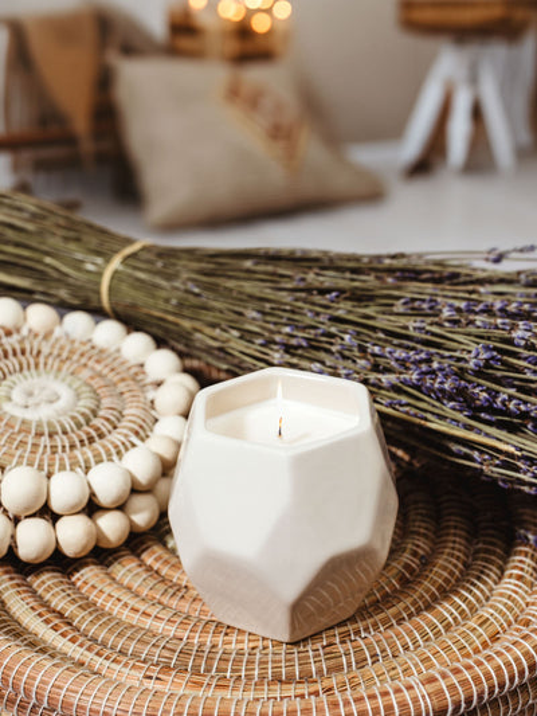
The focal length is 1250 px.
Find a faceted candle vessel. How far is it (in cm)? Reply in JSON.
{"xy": [282, 500], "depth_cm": 45.2}
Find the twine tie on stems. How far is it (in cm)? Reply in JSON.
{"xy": [113, 269], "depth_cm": 63.7}
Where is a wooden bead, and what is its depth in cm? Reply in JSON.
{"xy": [35, 540], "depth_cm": 51.5}
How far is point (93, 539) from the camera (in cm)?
52.7
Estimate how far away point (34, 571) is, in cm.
52.8
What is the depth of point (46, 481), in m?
0.526
